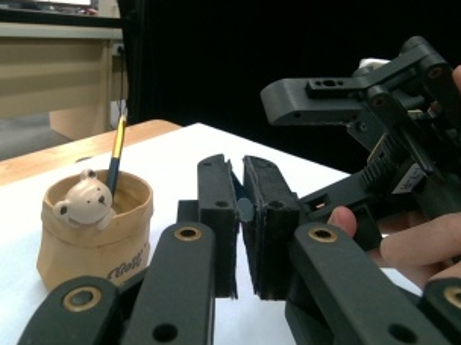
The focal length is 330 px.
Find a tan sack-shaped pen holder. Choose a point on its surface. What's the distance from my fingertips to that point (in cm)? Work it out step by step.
Where the fingertips would meet: pixel (231, 187), depth ≈ 11.2 cm
Tan sack-shaped pen holder: pixel (102, 250), depth ≈ 21.5 cm
Ahead = object depth − fingertip depth = 21.5 − 11.2 = 10.3 cm
Right of the fingertips ≈ -7.5 cm
Down from the fingertips ≈ 4.3 cm
Distance = √(ahead² + right² + down²) = √(10.3² + (-7.5)² + 4.3²) = 13.4 cm
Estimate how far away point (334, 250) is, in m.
0.069
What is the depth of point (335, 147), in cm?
114.7
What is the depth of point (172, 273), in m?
0.062
